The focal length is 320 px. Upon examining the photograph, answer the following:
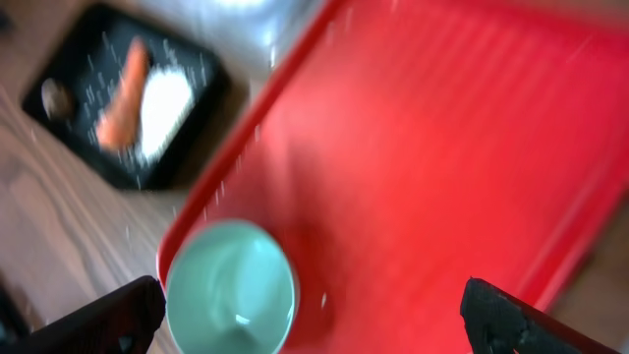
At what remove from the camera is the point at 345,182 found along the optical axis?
0.953 feet

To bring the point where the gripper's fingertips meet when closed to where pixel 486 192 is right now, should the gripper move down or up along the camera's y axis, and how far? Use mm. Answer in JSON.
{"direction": "up", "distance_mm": 22}

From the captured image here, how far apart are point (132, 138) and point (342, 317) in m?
0.307

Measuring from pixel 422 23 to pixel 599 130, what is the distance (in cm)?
17.0

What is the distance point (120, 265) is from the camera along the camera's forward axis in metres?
0.351

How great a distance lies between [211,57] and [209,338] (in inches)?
11.72

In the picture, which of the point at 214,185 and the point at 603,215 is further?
the point at 214,185

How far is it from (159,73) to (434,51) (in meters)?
0.321

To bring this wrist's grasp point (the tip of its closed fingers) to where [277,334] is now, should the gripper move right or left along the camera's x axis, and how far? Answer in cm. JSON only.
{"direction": "left", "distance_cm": 2.9}

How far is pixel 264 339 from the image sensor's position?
278 millimetres

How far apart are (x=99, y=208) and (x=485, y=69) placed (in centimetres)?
44.0

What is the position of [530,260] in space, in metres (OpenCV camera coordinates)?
(0.161, 0.062, 0.233)

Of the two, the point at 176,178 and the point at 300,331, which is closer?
the point at 300,331

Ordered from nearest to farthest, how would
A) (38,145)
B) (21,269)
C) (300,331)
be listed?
1. (300,331)
2. (21,269)
3. (38,145)

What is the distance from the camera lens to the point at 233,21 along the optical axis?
0.372 m

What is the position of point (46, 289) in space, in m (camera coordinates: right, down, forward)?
(-0.318, 0.136, 0.379)

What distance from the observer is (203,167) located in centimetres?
34.7

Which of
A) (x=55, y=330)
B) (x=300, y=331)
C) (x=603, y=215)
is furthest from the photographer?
(x=300, y=331)

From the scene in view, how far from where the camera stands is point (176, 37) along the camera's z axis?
39.8 cm

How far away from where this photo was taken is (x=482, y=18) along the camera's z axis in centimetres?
28.5

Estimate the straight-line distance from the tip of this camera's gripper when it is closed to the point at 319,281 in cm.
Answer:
19.1

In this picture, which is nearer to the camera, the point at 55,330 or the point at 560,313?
the point at 55,330

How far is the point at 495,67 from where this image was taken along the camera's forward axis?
0.272 metres

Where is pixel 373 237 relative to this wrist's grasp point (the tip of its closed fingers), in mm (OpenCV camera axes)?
(53, 17, 177)

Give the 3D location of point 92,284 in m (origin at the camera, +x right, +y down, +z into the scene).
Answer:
(-0.248, 0.123, 0.358)

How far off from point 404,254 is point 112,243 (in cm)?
32.1

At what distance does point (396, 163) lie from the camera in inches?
11.02
